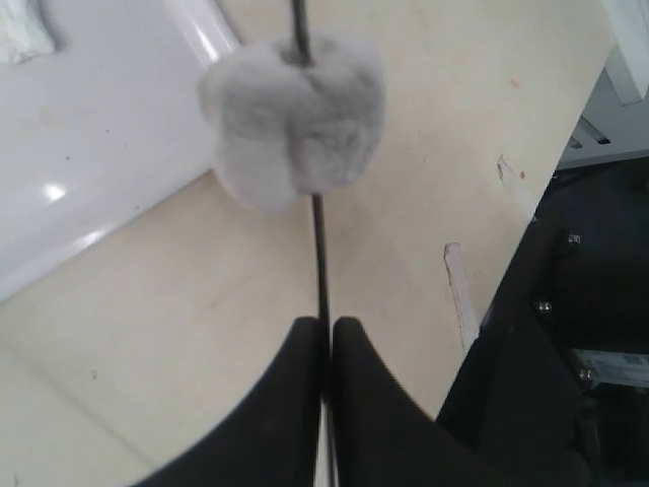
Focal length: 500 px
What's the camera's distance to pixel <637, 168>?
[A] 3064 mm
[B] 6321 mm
A
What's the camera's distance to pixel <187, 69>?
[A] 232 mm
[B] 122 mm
A
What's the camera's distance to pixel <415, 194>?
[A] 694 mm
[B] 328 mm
B
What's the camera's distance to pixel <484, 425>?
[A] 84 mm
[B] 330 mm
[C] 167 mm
B
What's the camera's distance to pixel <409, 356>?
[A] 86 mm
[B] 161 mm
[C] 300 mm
C
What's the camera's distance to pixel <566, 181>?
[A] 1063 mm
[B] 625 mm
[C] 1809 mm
C
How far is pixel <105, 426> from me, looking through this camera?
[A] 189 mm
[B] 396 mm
A
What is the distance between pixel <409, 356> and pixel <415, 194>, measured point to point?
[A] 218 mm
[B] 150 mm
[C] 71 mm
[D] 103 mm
D
